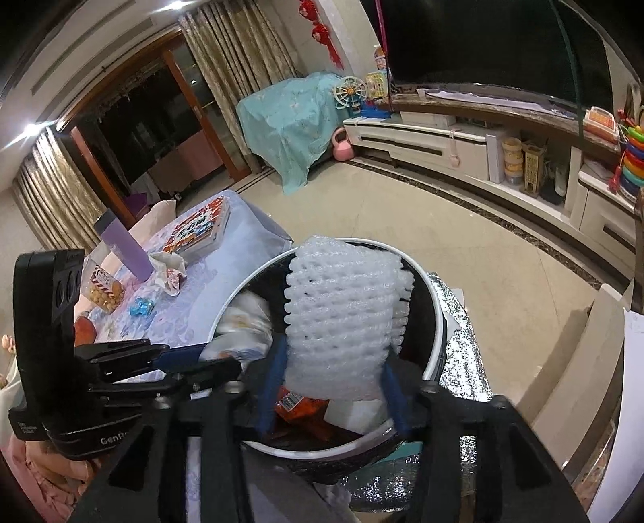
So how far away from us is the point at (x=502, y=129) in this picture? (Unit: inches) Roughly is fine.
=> 27 inches
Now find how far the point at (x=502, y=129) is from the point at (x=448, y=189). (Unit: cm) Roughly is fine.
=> 44 centimetres
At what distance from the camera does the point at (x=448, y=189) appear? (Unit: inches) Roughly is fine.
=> 42 inches
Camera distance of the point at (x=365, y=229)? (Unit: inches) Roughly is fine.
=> 44 inches
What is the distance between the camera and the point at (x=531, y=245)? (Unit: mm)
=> 682 millimetres
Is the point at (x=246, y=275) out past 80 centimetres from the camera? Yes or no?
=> no
